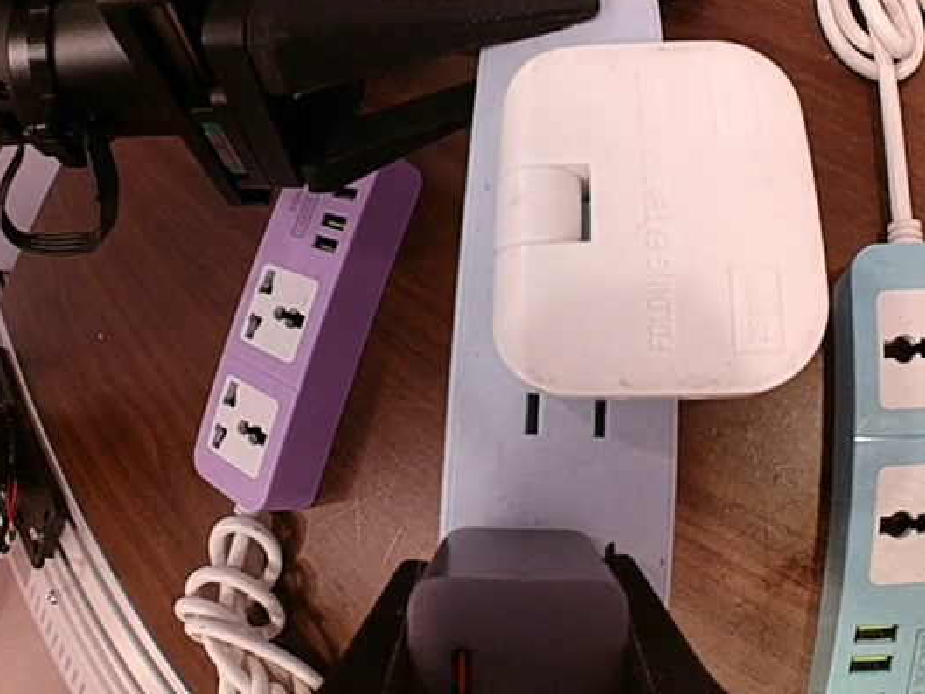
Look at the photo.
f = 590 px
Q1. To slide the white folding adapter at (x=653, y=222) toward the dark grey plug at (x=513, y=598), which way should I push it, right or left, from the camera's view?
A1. Left.

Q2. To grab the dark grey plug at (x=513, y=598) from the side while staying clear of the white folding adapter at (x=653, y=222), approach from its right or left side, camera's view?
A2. Left.

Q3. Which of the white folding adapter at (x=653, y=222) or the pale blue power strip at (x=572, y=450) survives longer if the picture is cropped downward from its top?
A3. The pale blue power strip.

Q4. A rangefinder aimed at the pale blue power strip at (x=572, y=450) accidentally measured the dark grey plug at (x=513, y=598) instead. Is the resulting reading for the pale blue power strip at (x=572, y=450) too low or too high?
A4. Too low.

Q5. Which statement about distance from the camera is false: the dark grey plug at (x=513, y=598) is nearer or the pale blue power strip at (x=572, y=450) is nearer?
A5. The pale blue power strip is nearer.

